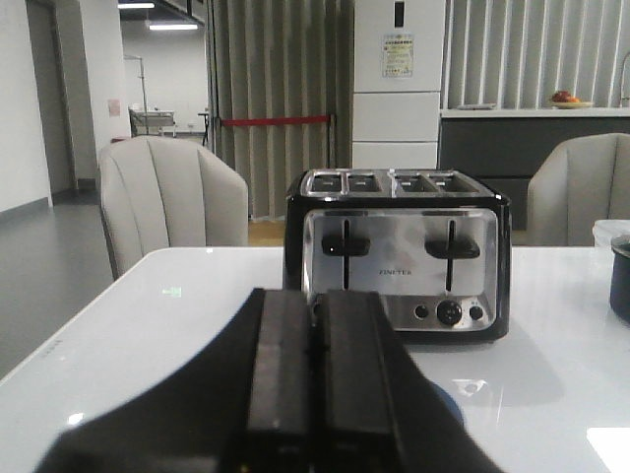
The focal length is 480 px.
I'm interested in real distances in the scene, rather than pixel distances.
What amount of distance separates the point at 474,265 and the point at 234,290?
1.203 feet

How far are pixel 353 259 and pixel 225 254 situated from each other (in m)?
0.421

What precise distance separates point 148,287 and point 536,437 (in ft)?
1.859

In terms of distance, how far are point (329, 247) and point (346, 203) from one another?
5.2 cm

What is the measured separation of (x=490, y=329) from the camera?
544 millimetres

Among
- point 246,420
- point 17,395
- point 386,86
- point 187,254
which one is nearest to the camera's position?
point 246,420

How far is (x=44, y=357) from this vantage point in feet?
1.797

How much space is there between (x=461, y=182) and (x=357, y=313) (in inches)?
22.74

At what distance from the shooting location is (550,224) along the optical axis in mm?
1640

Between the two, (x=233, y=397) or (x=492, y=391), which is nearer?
(x=233, y=397)

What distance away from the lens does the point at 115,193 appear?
1.449 metres

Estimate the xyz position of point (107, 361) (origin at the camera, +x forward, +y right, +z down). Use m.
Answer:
(0.538, -0.230, 0.162)

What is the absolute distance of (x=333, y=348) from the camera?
0.090 m

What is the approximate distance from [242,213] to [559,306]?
116.4 cm

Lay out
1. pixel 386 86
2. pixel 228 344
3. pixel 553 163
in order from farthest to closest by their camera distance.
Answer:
pixel 386 86 → pixel 553 163 → pixel 228 344

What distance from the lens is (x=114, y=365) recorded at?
0.531 m

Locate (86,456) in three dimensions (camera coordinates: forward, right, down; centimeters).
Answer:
(5.9, -2.8, 2.9)

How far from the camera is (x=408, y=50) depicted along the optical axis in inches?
127.58

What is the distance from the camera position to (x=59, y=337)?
591 millimetres

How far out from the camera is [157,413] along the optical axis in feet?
0.223

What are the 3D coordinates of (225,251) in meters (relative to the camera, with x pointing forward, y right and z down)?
(0.917, -0.171, 0.071)

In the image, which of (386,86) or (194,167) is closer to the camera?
(194,167)

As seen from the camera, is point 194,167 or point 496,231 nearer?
point 496,231
